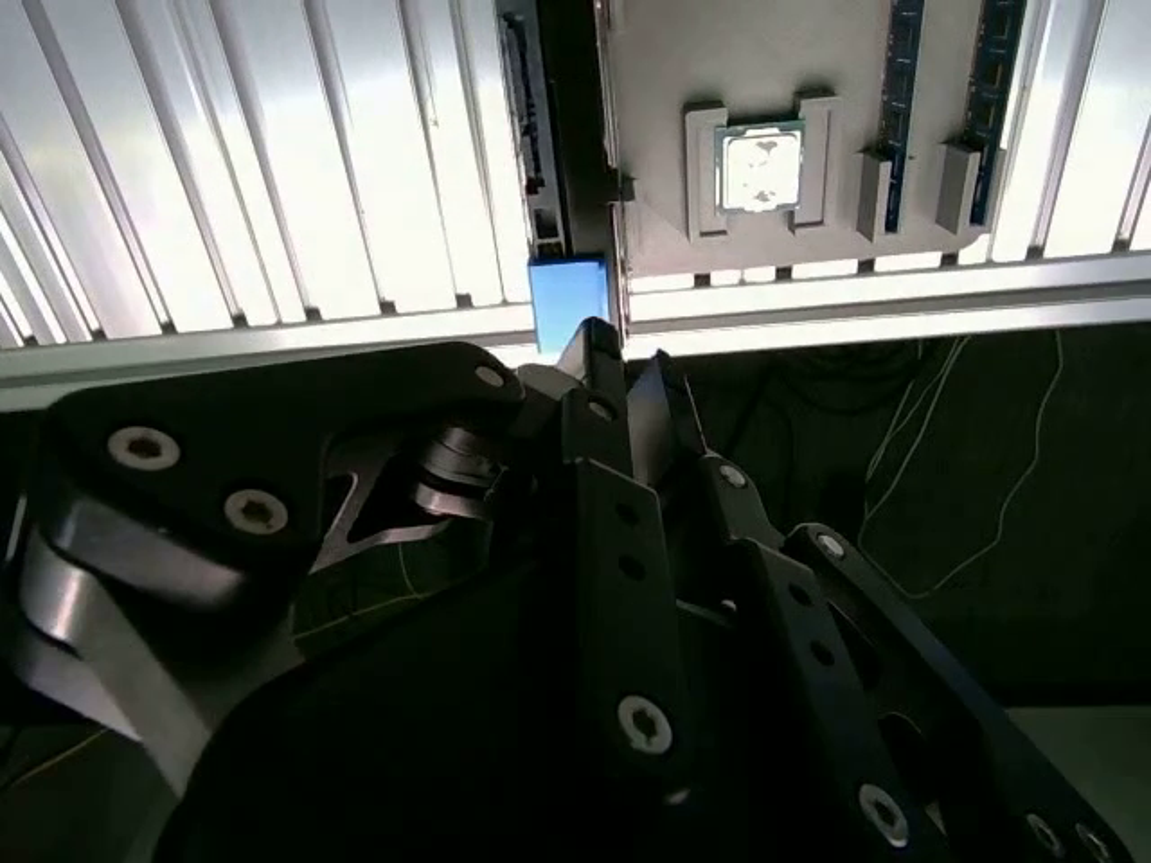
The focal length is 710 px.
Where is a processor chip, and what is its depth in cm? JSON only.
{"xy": [761, 157], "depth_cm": 30.1}
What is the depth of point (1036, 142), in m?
0.314
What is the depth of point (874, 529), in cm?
147.4
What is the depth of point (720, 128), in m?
0.297
